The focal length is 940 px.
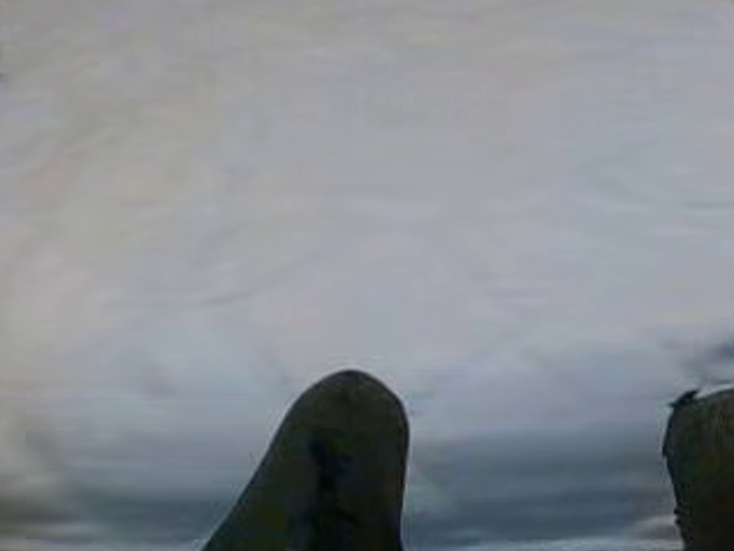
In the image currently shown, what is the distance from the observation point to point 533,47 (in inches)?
26.44

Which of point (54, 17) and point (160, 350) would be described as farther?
point (54, 17)

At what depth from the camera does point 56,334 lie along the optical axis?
49.4cm

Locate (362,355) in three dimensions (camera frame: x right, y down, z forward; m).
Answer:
(-0.002, 0.037, 0.435)

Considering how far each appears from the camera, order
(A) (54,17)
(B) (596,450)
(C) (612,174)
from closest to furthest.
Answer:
(B) (596,450) < (C) (612,174) < (A) (54,17)

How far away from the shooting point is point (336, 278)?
47.8 centimetres

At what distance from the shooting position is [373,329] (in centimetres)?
44.4

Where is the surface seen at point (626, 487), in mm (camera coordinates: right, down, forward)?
(112, 92, 395)

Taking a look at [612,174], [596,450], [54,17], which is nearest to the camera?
[596,450]

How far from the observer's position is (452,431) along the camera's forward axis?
0.41 meters

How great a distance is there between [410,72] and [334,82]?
0.06 metres

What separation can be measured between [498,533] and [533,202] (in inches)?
7.01

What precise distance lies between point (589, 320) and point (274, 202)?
21.5 centimetres

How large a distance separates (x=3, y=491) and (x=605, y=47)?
18.13 inches

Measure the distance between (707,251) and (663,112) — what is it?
14.6cm

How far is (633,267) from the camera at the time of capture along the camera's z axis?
0.43 m

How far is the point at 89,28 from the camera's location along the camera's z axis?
896 millimetres

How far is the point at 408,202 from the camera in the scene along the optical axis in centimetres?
52.5

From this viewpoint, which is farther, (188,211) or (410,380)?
(188,211)

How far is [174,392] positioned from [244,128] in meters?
0.25

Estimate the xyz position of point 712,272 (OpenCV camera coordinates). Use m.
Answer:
(0.156, -0.001, 0.417)

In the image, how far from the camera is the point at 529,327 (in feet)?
1.38

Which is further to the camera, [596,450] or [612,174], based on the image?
[612,174]
